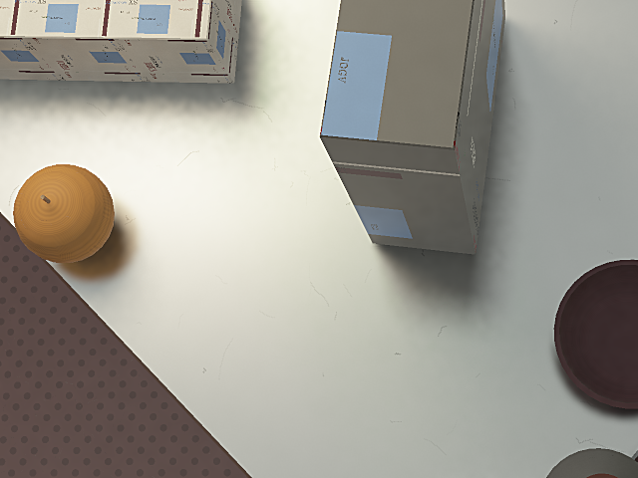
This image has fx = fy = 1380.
(1) Need depth of the bowl located at 630,334 from the camera.
Solution: about 79.2cm
(2) Give the depth of the box located at 414,116 relative to the camera.
Solution: about 62.8cm
(3) Give me the range from the camera to the spot at pixel 70,226.
Solution: about 81.2cm
(4) Between the spot at pixel 353,38 and the spot at pixel 174,56, which is at greater depth?
Solution: the spot at pixel 174,56
(5) does the camera sit more than 300cm from the spot at pixel 34,260
Return a boolean.
Solution: false
(6) Checking: how far is the spot at pixel 179,302 from my camera right now?
Solution: about 84.3cm
